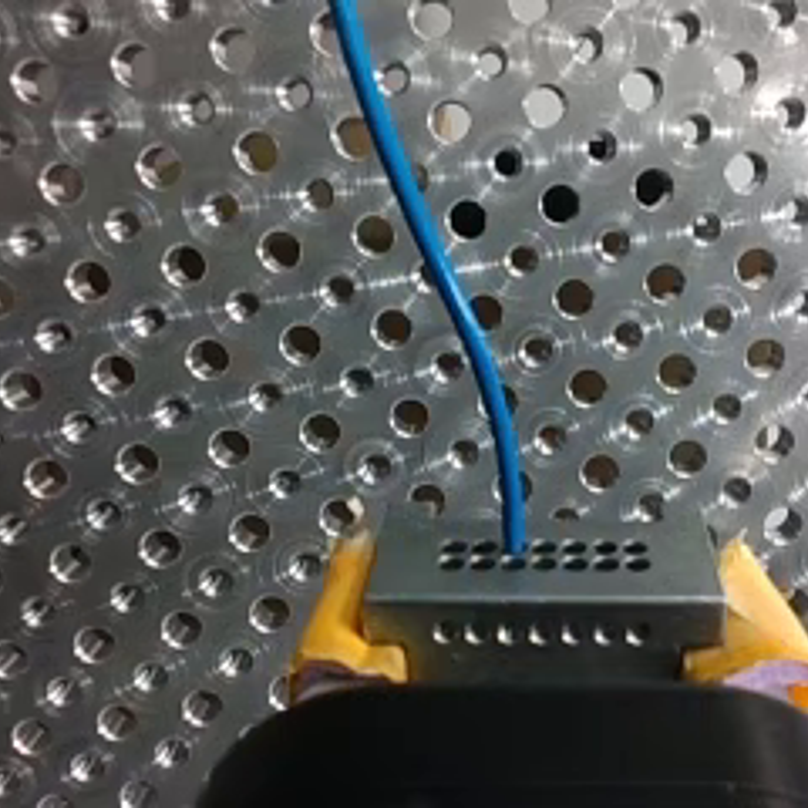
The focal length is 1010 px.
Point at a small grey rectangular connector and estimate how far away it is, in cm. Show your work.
Position in the image: (587, 611)
Edges: (368, 595), (721, 608)
Apparent span = √((721 - 368)² + (608 - 595)²) = 353 px
Actual span ≈ 4.3 cm
Depth = focal length · actual span / apparent span = 1010 · 4.3 / 353 = 12.3 cm
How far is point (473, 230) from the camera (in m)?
0.219
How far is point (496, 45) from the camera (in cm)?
20.6
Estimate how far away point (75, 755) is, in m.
0.239
